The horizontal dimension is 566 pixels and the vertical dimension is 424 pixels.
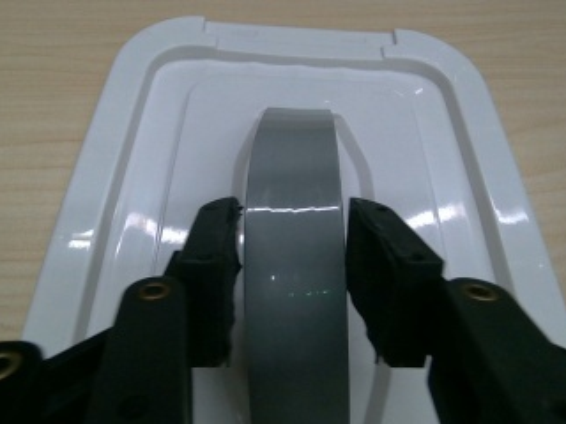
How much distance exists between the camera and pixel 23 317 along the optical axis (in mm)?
123

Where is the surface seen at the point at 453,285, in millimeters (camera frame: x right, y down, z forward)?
(31, 14, 72)

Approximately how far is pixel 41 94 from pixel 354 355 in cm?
17.2

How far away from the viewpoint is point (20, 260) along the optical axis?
131 millimetres

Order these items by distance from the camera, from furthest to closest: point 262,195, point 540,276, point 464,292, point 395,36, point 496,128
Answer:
1. point 395,36
2. point 496,128
3. point 540,276
4. point 262,195
5. point 464,292

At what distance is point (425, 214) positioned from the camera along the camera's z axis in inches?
5.91

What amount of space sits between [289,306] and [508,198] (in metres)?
0.12

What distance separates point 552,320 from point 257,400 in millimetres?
107

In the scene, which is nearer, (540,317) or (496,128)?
(540,317)

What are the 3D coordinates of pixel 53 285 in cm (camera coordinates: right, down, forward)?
(-7.7, 2.5, 12.3)

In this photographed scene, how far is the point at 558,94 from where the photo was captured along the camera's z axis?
197 millimetres

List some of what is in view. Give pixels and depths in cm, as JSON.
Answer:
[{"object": "grey arched handle", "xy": [292, 166], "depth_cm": 9.8}]

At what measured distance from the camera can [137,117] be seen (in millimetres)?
163

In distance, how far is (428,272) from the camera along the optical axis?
7.4cm

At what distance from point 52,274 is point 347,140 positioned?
4.92 inches

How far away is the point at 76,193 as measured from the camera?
0.14 meters

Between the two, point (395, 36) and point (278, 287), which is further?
point (395, 36)

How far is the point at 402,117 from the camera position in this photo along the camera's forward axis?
0.573ft
